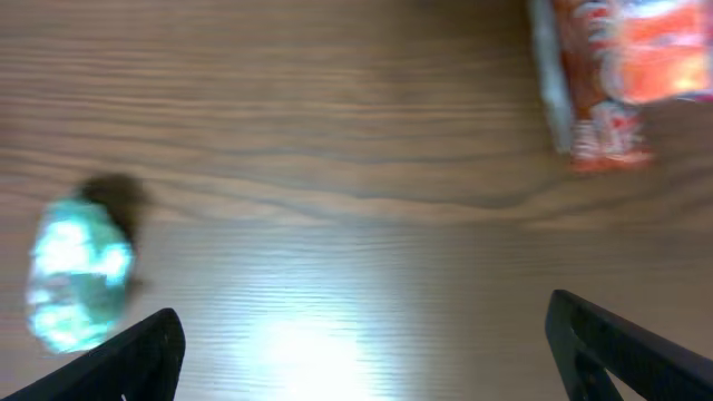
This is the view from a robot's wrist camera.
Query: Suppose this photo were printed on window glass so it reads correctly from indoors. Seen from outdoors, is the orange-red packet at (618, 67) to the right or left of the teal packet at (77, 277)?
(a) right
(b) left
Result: (b)
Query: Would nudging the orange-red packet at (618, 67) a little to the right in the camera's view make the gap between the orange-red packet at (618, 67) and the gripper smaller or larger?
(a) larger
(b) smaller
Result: (a)
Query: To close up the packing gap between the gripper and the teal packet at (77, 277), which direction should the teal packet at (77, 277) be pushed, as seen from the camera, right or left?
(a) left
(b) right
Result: (b)
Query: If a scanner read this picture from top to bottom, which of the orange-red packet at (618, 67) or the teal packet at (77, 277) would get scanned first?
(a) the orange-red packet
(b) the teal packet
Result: (a)
